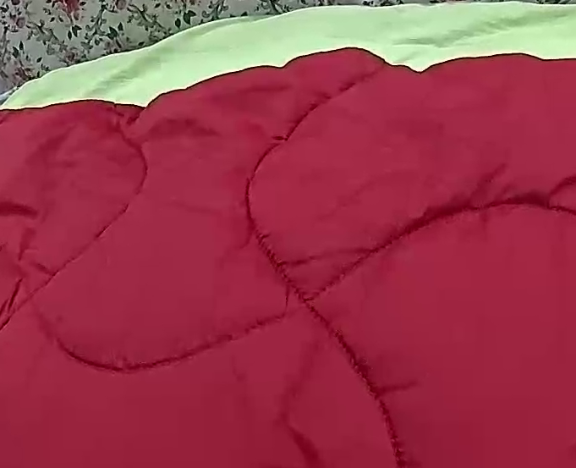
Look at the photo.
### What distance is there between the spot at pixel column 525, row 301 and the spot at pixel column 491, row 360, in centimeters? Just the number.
2.5

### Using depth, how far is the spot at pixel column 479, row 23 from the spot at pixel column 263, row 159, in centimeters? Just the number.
35.2

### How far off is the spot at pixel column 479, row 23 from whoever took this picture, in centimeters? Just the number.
46.1

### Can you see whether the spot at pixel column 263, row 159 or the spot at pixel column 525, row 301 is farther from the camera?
spot at pixel column 263, row 159

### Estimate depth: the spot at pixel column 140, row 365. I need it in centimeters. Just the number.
16.4

